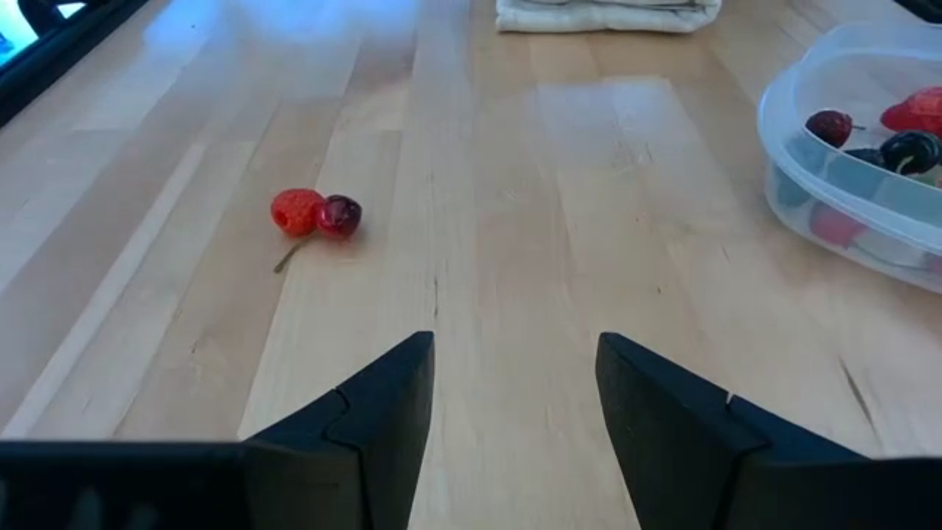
Planning a pinch grasp on the red raspberry at (296, 203): how wide is it? Reply in plain English. Side to side, the width of the red raspberry at (296, 203) is about 2.3 cm.
i need the depth for the red raspberry at (296, 203)
Reply in plain English. The distance between the lens and the red raspberry at (296, 203) is 23.9 cm.
